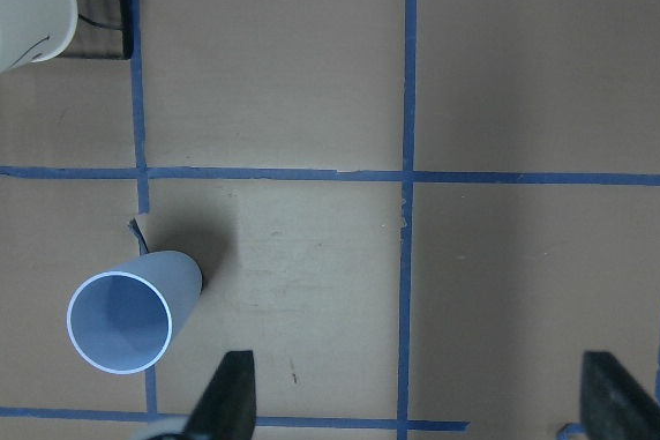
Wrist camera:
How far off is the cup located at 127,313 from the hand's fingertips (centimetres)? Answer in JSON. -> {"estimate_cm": 37.8}
